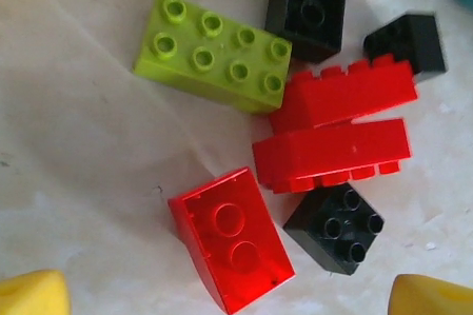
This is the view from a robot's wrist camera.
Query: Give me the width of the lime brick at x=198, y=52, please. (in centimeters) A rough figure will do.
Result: 3 cm.
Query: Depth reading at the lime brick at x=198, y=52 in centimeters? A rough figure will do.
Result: 17 cm.
